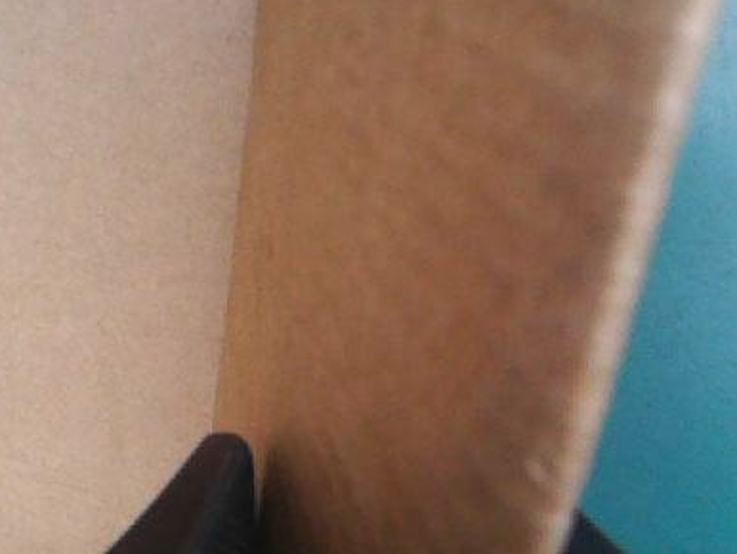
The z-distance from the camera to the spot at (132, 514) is 18.9 centimeters.
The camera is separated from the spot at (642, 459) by 17.2 centimeters.
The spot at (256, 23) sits 14.6 centimeters from the camera.
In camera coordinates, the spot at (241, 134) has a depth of 15.8 centimeters.
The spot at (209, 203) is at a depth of 16.3 centimeters.
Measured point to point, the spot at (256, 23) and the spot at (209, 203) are 3.4 centimeters apart.
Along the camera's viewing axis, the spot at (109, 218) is 16.7 centimeters out.
